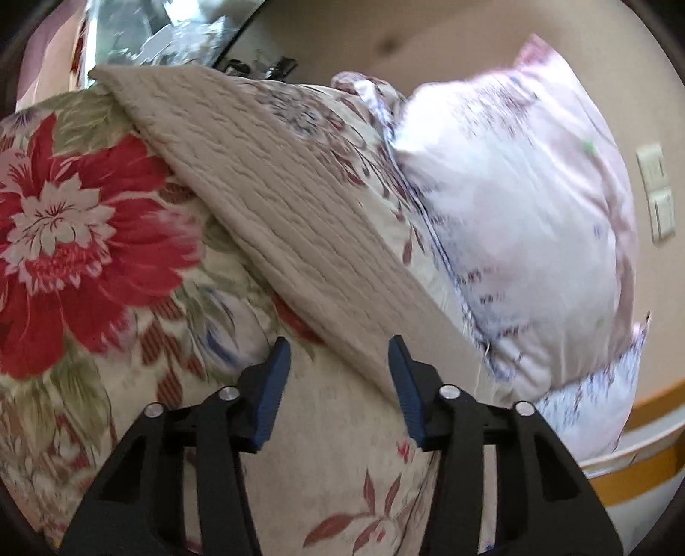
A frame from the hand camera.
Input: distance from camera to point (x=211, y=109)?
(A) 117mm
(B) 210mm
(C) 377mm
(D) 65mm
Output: (A) 117mm
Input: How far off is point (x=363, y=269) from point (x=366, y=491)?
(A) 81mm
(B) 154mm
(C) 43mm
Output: (B) 154mm
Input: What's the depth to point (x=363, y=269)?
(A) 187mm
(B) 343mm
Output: (A) 187mm
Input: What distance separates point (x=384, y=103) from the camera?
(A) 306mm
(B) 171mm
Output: (A) 306mm
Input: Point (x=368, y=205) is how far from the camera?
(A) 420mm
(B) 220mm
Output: (B) 220mm
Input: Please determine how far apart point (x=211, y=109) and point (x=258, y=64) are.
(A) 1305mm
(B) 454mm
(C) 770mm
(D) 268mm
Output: (B) 454mm
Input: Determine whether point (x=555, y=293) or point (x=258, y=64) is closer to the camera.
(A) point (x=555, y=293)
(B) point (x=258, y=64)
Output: (A) point (x=555, y=293)
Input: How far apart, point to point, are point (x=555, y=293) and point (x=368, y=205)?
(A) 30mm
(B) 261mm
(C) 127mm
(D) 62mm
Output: (B) 261mm
